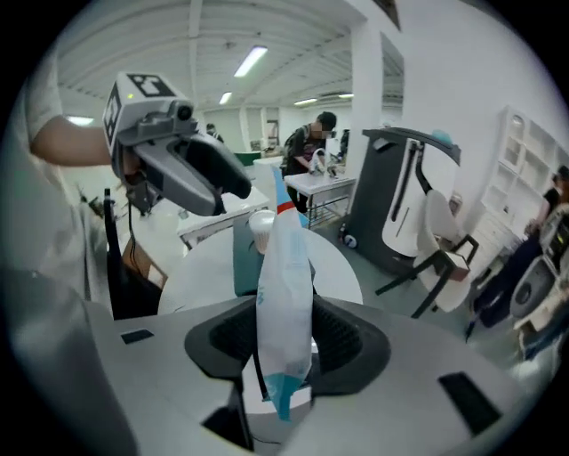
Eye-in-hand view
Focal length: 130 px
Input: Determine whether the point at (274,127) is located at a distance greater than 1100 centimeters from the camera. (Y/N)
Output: N.
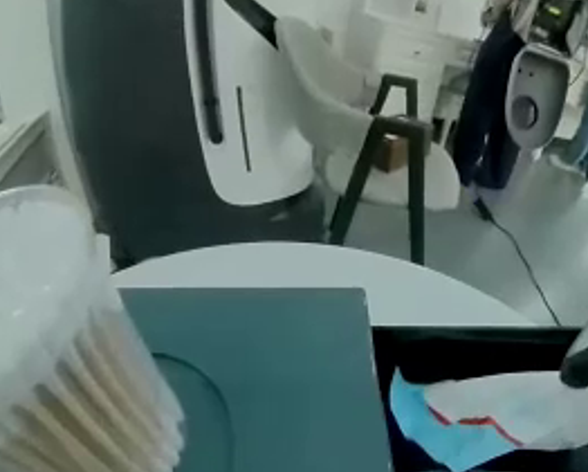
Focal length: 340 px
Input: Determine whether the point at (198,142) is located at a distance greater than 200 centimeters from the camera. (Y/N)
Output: N.
